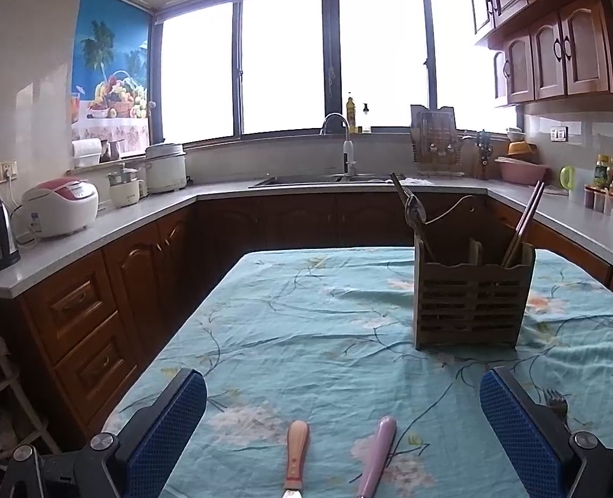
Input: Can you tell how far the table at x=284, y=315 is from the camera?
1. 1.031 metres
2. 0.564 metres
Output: 2
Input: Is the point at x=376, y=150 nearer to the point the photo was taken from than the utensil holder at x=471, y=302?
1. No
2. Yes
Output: 1
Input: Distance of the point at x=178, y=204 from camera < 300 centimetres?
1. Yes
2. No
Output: 1
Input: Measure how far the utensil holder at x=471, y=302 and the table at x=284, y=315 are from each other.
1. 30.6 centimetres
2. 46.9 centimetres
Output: 1
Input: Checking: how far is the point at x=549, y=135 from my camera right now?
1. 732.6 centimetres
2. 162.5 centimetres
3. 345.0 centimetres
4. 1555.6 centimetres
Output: 2
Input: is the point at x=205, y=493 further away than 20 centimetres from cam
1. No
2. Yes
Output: 2
